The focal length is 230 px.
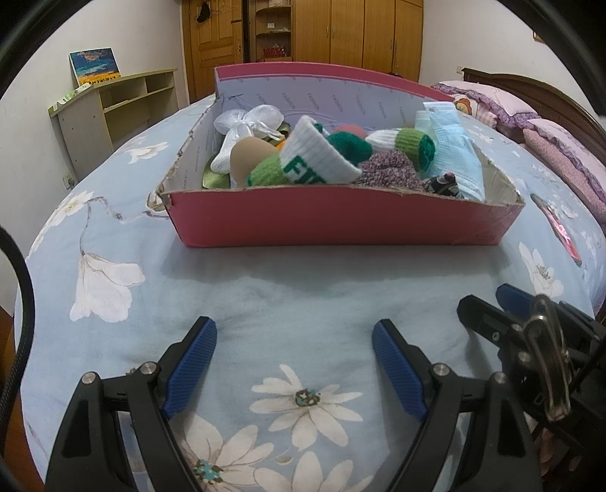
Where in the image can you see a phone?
[555,223]

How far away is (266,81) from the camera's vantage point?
0.185 metres

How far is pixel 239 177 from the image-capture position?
0.463ft

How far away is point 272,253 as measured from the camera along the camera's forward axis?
0.139 metres

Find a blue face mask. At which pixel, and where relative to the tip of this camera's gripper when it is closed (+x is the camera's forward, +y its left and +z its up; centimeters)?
(455,151), offset (2.2, -14.4, 13.0)

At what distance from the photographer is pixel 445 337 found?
105 mm

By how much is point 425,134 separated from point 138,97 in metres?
1.674

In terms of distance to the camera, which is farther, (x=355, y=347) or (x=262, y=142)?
(x=262, y=142)

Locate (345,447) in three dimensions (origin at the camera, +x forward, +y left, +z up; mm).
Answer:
(73, -22, -81)

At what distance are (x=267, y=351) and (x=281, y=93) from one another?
9.32 inches

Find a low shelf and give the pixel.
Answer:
(114, 110)

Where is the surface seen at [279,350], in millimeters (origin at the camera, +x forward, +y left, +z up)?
(102, 6, -43)

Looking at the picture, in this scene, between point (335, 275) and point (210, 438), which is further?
point (335, 275)

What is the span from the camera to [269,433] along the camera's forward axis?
0.078 m

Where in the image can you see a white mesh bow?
(250, 121)

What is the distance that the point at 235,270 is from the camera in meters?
0.131

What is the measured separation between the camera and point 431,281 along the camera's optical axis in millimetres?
128

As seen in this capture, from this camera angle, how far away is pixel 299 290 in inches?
4.87

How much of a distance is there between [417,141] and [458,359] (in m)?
0.151

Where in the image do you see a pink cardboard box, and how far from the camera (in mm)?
[341, 223], 130 mm

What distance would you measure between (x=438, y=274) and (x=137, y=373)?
0.555ft

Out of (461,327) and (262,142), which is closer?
(461,327)
